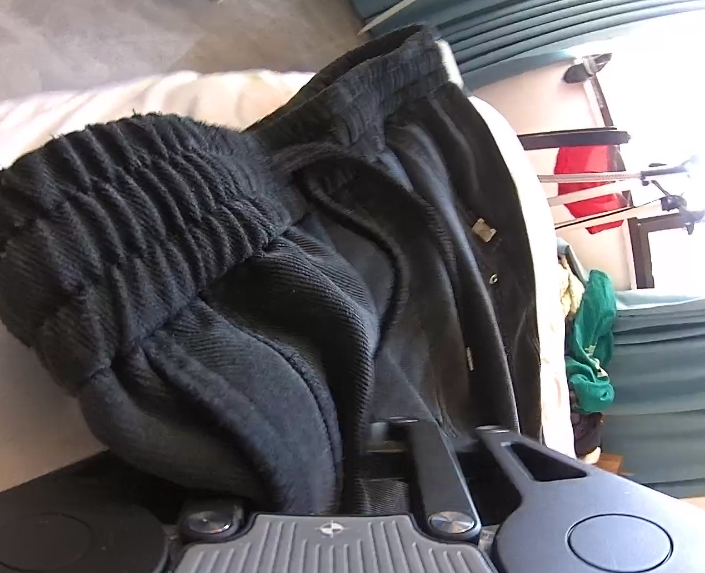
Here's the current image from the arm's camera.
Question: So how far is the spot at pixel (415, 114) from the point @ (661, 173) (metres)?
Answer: 1.229

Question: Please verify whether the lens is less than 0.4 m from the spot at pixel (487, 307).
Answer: Yes

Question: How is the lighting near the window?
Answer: Very bright and overexposed

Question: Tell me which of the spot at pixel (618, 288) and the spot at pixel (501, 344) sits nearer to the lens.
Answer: spot at pixel (501, 344)

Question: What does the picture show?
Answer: A gripper is close to a black garment with a gathered elastic band lying on a pale surface, with blue-green curtains and a bright window behind.

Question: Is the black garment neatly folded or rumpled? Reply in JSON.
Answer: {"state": "rumpled"}

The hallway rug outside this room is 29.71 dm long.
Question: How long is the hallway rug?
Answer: 29.71 dm

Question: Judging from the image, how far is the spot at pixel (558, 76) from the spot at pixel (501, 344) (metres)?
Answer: 1.762

